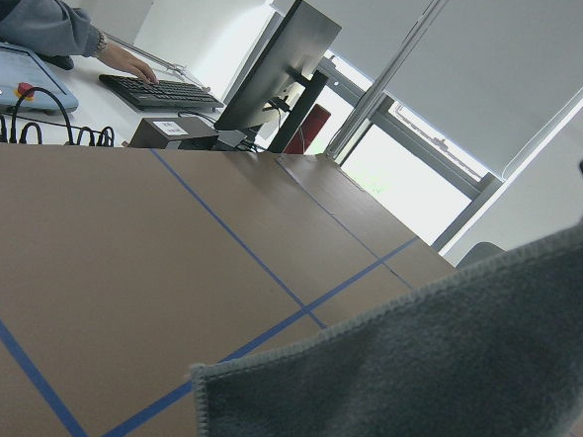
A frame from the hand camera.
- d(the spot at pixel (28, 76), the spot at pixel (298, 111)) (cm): 61.4
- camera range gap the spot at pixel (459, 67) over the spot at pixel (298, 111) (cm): 117.5
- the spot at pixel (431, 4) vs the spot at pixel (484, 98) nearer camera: spot at pixel (431, 4)
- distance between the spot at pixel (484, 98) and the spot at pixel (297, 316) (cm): 208.1
